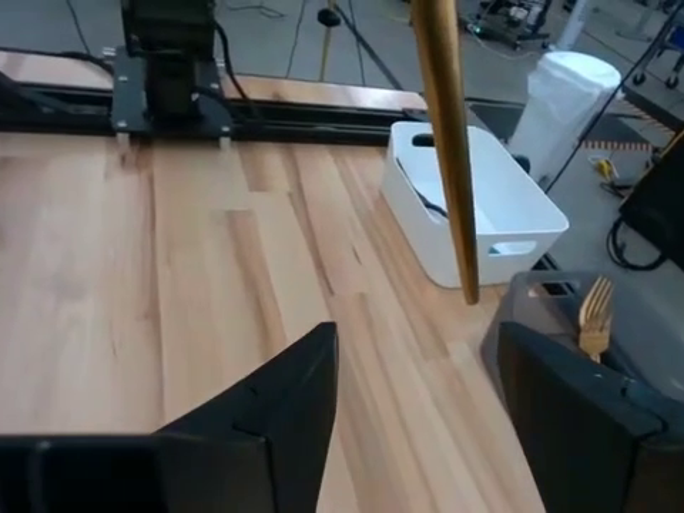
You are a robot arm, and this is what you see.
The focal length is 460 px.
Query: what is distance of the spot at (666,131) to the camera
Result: approx. 3.394 m
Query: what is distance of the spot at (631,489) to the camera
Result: approx. 0.058 m
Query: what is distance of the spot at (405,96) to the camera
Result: approx. 0.778 m
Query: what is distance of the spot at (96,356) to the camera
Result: approx. 0.342 m
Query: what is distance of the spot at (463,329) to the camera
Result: approx. 0.430 m
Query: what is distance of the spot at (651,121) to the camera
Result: approx. 3.460 m
